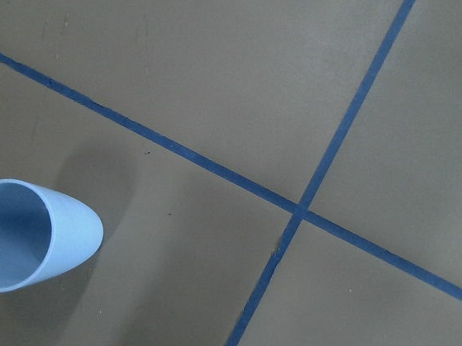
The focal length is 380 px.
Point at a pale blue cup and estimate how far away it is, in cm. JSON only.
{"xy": [41, 232], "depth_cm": 36.3}
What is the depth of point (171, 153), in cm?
37.4
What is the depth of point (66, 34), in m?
0.40
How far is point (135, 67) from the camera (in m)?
0.39
